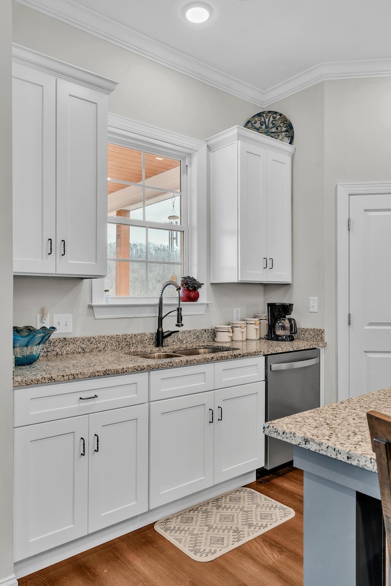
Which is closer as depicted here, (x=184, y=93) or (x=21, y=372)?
(x=21, y=372)

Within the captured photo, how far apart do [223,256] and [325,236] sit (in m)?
0.84

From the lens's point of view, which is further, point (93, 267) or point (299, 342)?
point (299, 342)

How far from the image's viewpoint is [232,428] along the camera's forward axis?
267 centimetres

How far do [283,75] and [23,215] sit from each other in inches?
100

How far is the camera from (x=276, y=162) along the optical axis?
136 inches

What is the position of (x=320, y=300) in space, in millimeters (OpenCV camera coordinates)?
(1006, 62, 3387)

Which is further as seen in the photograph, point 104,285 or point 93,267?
point 104,285

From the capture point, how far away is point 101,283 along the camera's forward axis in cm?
276

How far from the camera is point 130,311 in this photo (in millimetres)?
2883

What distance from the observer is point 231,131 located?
3.17m

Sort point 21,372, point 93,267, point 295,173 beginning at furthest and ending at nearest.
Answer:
point 295,173, point 93,267, point 21,372

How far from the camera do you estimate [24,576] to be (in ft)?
6.16

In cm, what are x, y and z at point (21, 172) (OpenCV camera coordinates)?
(-87, -60, 210)

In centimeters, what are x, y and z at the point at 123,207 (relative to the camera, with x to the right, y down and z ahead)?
(-52, -61, 301)

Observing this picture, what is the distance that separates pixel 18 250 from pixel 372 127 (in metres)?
2.82

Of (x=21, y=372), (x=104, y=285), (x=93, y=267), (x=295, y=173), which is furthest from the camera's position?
(x=295, y=173)

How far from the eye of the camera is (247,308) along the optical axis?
3.67m

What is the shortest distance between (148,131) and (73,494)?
2.36m

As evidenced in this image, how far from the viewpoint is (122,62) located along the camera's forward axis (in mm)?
2902

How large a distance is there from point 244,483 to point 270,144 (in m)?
2.56

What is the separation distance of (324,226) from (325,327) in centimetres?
81

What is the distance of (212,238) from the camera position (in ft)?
11.1
